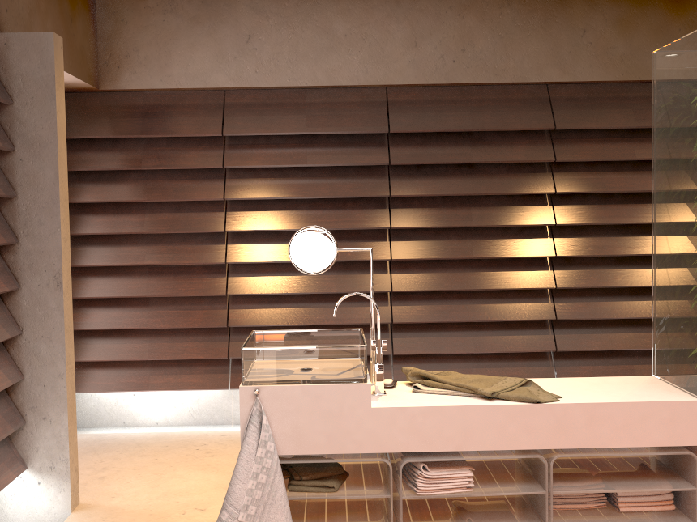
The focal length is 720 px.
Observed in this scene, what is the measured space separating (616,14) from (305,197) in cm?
215

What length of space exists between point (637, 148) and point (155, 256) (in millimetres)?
2945

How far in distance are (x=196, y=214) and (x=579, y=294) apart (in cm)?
236

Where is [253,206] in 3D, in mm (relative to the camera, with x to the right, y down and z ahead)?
(-573, -327, 4309)

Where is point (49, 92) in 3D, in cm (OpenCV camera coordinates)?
(-122, -69, 291)

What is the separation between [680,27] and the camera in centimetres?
430

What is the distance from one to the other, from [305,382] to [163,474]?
1491 mm

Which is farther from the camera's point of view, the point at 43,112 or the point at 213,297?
the point at 213,297

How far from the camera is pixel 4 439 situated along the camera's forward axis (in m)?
2.95

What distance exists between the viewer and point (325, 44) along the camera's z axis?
14.0 feet

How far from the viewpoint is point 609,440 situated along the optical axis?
2369 mm

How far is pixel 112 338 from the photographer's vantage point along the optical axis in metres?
4.33

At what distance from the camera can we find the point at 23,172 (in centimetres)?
293

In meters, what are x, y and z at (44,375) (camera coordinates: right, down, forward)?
(-1.27, 0.48, 2.98)

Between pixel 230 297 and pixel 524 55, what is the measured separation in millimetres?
2289

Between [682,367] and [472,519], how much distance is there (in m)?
0.88

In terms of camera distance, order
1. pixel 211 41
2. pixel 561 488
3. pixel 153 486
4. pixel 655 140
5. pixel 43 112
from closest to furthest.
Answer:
1. pixel 561 488
2. pixel 655 140
3. pixel 43 112
4. pixel 153 486
5. pixel 211 41

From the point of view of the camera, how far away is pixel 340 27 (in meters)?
4.25

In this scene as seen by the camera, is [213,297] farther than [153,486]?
Yes

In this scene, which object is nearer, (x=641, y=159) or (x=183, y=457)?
(x=183, y=457)

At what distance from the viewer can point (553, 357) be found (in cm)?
441

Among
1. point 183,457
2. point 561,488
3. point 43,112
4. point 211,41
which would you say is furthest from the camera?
point 211,41

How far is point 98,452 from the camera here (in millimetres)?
3789
